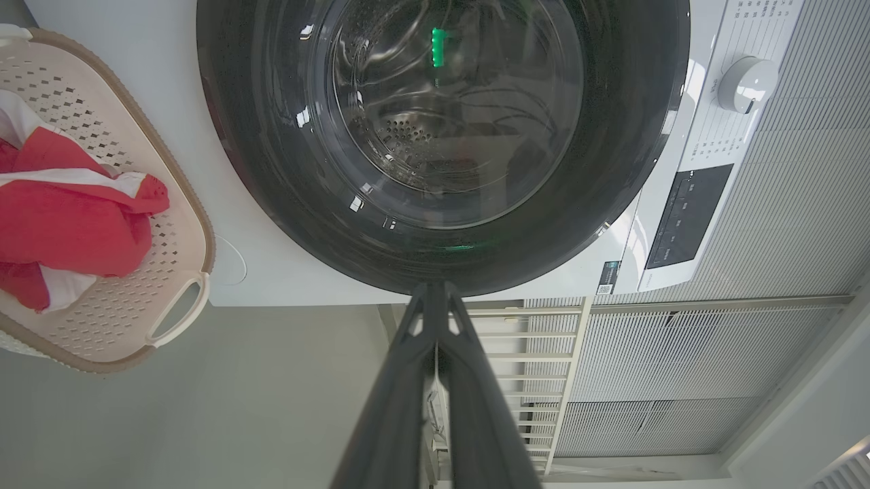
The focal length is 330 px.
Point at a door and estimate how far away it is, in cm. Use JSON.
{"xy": [271, 170], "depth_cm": 38.2}
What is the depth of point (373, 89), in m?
0.394
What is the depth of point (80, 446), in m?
0.376
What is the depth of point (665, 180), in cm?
40.5
